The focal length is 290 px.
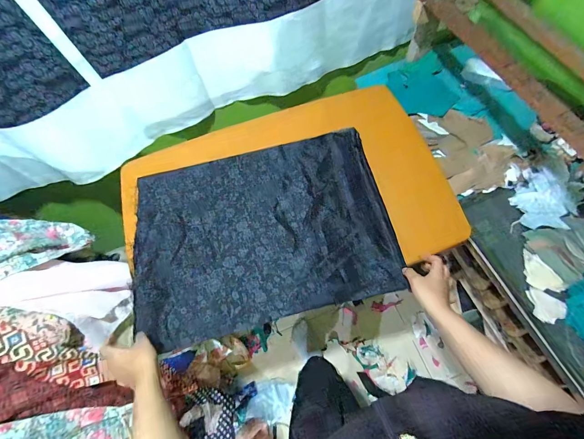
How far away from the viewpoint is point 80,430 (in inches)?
24.07

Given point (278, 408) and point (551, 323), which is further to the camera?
point (278, 408)

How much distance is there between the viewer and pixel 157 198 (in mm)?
685

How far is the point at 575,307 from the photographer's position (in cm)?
62.2

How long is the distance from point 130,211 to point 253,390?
2.843 feet

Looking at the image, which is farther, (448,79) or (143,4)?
(448,79)

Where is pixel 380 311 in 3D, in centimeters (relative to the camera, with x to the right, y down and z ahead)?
(38.6, 40.0, 125.8)

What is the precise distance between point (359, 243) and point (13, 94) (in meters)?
0.764

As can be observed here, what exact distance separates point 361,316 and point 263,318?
794 mm

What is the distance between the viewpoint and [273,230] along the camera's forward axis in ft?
2.119

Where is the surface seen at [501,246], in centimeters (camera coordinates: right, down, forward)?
(51.1, 6.6, 70.3)

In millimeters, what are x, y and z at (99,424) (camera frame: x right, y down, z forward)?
(-426, 452, 638)

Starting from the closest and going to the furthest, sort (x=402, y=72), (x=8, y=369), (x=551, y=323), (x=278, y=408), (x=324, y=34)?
(x=8, y=369) → (x=551, y=323) → (x=324, y=34) → (x=402, y=72) → (x=278, y=408)

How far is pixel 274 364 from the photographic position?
119.9 centimetres

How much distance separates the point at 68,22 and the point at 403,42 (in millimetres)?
900

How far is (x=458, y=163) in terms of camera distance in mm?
807

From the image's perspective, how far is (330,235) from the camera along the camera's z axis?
64.0 centimetres

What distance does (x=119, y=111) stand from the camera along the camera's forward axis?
0.794 m

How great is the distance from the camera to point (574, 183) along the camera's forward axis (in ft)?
2.375

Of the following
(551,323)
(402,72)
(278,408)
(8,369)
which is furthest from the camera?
(278,408)

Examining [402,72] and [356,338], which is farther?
[356,338]

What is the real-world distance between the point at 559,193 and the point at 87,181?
1.255m

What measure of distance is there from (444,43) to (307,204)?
0.719m
